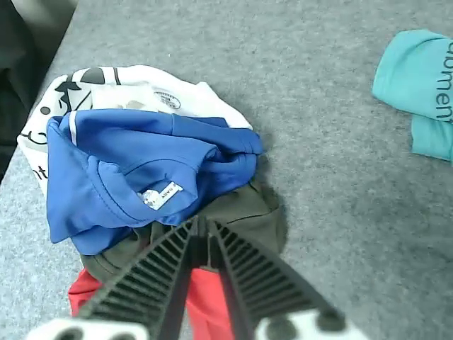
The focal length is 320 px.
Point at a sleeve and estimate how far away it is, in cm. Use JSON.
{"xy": [417, 92], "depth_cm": 32.2}
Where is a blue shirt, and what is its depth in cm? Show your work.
Pixel: (142, 171)
Opposite edges: (48, 182), (248, 182)
Apparent size = 248 − 48 = 200 px
Actual size ≈ 17.3 cm
Distance = focal length × actual size / apparent size = 320 × 17.3 / 200 = 27.7 cm
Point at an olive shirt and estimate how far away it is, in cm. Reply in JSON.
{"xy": [244, 216], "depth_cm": 30.1}
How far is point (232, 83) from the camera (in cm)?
40.4
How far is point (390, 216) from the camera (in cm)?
30.8
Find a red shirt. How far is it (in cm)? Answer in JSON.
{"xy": [206, 300], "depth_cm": 28.3}
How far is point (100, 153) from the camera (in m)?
0.284
